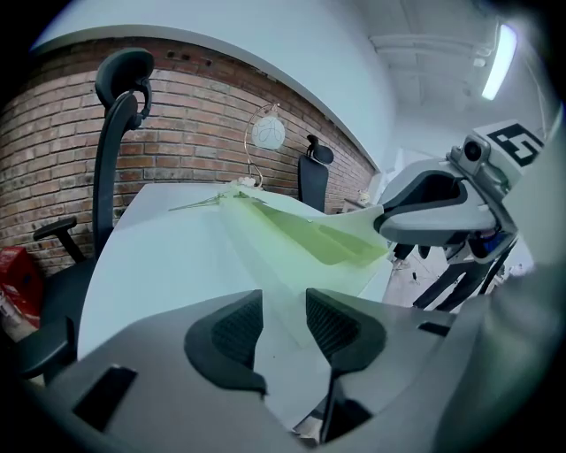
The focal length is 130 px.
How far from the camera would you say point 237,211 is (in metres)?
0.212

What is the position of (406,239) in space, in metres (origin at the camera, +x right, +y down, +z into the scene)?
(0.088, 0.009, 0.076)

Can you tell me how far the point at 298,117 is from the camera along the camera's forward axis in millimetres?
788

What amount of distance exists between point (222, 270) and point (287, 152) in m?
0.938

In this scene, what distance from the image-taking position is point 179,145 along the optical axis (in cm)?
46.9

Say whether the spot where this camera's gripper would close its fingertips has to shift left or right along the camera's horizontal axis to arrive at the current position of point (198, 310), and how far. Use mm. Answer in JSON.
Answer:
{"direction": "left", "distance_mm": 55}

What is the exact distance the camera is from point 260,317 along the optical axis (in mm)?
90

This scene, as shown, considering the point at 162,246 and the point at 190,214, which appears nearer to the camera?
the point at 162,246

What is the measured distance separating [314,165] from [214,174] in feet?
2.135

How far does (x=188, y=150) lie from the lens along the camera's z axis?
0.509 metres

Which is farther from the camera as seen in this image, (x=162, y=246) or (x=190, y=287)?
(x=162, y=246)

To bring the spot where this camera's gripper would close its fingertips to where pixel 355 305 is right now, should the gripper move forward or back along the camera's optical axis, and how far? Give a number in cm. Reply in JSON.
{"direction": "back", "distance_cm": 4.6}

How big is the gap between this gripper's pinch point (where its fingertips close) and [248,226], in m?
0.102

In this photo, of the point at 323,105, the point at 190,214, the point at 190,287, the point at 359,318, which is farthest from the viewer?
the point at 323,105

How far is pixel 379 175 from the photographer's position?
224.2cm

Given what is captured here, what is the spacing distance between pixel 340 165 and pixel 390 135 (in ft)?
5.539

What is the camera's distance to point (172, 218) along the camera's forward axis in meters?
0.264

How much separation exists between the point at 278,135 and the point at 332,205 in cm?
142.6

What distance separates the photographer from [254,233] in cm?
16.5

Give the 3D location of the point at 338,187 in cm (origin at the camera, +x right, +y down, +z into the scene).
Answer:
(68.2, -51.0, 158.8)

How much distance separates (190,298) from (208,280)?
36 mm

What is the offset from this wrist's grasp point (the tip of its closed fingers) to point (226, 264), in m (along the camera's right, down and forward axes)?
(-0.099, 0.006, 0.086)

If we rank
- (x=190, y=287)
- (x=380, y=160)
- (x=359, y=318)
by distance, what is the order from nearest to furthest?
(x=359, y=318)
(x=190, y=287)
(x=380, y=160)

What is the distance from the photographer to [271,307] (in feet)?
0.431

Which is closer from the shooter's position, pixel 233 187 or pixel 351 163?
pixel 233 187

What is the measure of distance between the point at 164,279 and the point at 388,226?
0.252m

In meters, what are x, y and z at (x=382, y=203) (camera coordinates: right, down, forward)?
(0.078, -0.019, 0.092)
